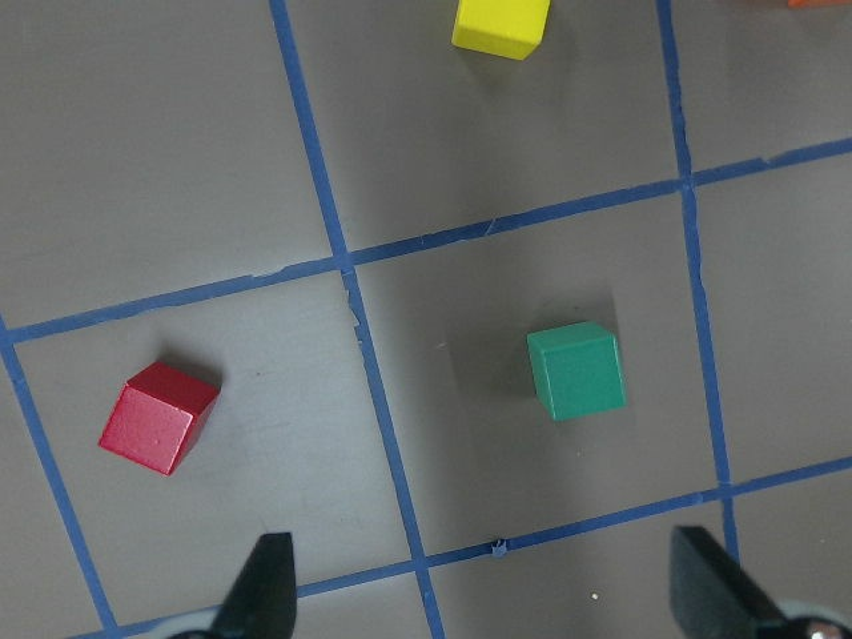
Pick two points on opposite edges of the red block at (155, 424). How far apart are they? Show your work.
True size ≈ 6.5 cm
Endpoints: (138, 462), (179, 371)
Size in pixels = sqrt((179 - 138)^2 + (462 - 371)^2) = 100 px
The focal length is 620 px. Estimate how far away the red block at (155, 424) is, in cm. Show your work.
Depth = focal length * true size / size in pixels = 620 * 6.5 / 100 = 40.3 cm
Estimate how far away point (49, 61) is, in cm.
38.6
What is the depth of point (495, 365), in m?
0.443
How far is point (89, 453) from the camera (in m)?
0.441
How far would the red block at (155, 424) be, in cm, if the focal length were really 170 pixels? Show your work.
Depth = focal length * true size / size in pixels = 170 * 6.5 / 100 = 11.1 cm
